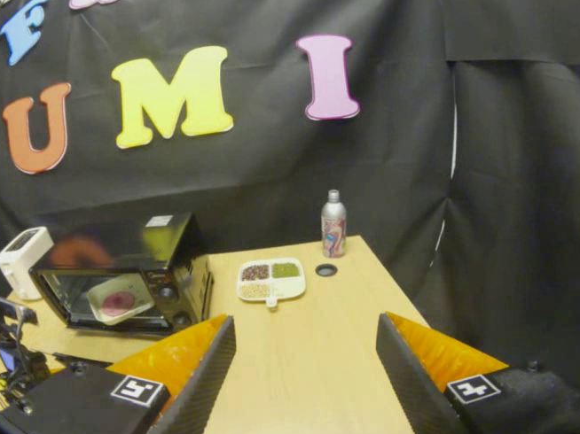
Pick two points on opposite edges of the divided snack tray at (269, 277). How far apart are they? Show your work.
Actual size ≈ 15.5 cm
Edges: (236, 285), (304, 280)
Size in pixels = √((304 - 236)² + (285 - 280)²) = 68 px
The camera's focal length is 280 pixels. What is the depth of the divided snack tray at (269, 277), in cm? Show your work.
Depth = focal length · actual size / size in pixels = 280 · 15.5 / 68 = 63.8 cm
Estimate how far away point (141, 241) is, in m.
0.461
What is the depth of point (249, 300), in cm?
57.5
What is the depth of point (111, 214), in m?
0.737
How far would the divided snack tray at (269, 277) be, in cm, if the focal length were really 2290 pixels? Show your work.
Depth = focal length · actual size / size in pixels = 2290 · 15.5 / 68 = 522.0 cm
